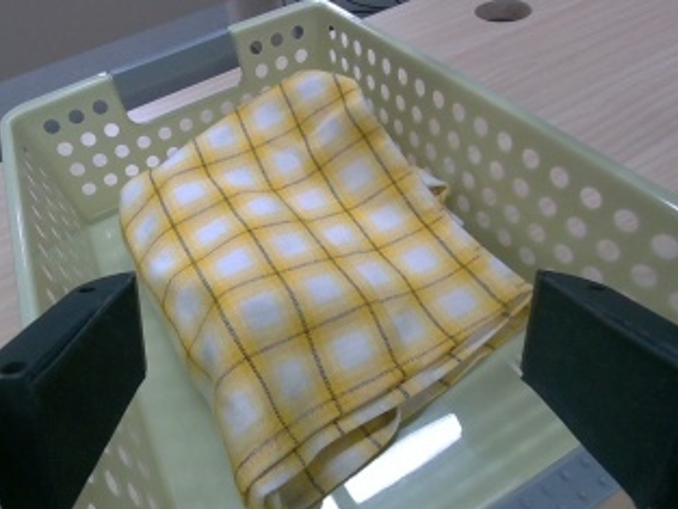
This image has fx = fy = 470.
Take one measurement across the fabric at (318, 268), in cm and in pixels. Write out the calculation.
True span ~ 14.8 cm
Endpoints: (189, 366), (428, 187)
Apparent span = sqrt((428 - 189)**2 + (366 - 187)**2) = 299 px
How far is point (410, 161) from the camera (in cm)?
27.7
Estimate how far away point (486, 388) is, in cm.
20.4
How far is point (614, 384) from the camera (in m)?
0.073
